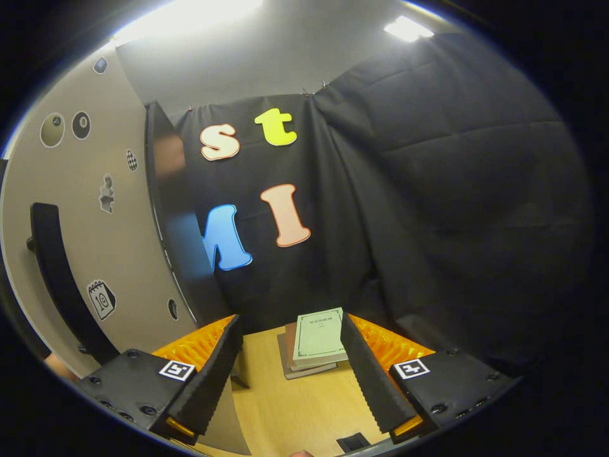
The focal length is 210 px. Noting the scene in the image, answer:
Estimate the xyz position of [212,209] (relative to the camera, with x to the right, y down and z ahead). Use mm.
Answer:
(-361, -86, 739)

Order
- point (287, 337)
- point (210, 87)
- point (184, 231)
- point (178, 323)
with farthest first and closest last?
point (210, 87) > point (287, 337) > point (184, 231) > point (178, 323)

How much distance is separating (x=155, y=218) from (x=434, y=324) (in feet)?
3.412

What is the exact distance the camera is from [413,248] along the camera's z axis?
0.753 meters

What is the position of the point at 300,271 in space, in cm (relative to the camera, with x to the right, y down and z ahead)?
(-1.6, 20.4, 83.2)

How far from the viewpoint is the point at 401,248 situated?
31.02 inches

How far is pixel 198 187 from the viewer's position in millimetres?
741

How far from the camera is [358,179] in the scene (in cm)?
83.7

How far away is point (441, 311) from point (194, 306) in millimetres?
868

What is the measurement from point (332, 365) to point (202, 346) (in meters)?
0.548

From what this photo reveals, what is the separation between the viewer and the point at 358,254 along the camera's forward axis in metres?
0.882

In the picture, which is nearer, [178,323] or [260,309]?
[178,323]

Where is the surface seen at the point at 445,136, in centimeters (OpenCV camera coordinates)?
(46.4, -34.0, 47.5)

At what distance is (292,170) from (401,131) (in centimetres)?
49.6

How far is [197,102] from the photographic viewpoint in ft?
2.516

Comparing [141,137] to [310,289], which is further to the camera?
[310,289]

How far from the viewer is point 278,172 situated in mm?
839

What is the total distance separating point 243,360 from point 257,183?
2.571 feet

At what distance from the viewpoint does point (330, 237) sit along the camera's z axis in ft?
2.866

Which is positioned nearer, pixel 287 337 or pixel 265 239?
pixel 287 337

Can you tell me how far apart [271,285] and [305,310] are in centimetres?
20.5

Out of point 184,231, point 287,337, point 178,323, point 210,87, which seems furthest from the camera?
point 210,87

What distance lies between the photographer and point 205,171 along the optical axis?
0.754 m
